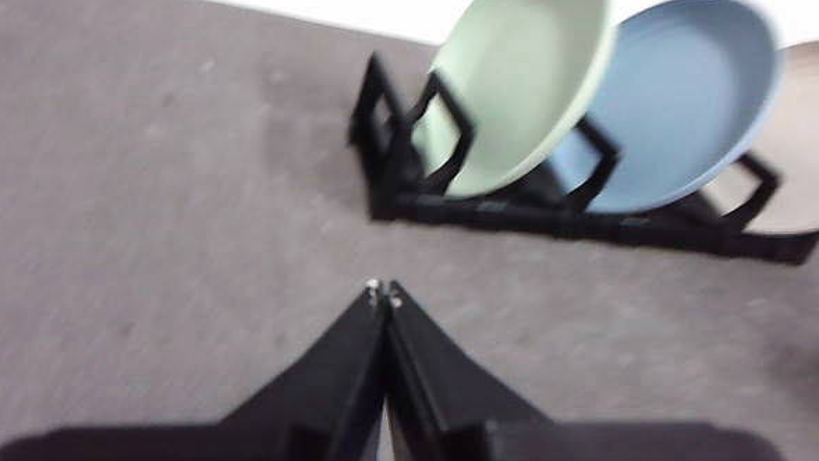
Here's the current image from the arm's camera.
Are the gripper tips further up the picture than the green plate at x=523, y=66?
no
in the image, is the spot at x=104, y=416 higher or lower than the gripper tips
lower
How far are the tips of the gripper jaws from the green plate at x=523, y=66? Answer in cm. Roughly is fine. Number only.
39
